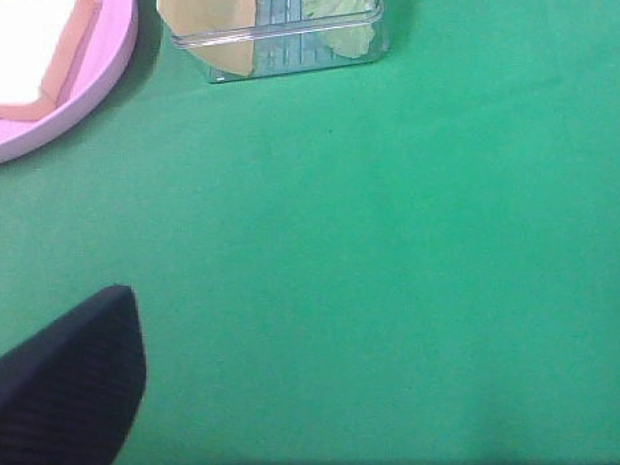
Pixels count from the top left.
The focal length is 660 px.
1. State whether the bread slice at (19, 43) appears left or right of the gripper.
left
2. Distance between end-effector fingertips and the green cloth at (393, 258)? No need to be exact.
24 cm
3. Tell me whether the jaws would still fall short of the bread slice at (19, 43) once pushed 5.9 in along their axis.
yes
